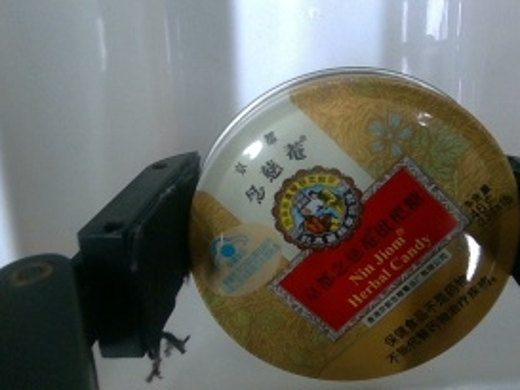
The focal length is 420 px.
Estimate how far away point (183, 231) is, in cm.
8.7
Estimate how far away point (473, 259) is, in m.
0.084
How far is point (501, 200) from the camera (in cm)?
8.3
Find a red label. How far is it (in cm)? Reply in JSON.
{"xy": [343, 274], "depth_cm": 8.4}
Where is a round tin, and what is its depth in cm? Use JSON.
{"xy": [355, 208], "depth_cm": 8.0}
